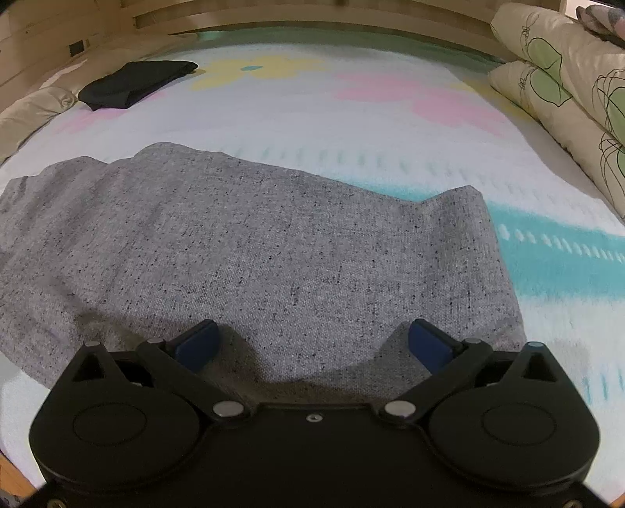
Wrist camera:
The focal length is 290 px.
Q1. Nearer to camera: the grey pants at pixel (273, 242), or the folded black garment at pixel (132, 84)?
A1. the grey pants

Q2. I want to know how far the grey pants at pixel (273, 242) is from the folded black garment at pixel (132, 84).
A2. 551 mm

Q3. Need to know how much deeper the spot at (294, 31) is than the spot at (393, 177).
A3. 555 mm

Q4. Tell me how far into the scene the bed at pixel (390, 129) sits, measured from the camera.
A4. 308 mm

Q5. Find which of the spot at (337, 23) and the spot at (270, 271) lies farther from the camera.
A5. the spot at (337, 23)

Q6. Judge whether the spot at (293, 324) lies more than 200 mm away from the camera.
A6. no

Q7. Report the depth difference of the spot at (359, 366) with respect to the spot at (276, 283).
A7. -27 mm

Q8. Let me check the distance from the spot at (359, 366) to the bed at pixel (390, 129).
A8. 273 mm

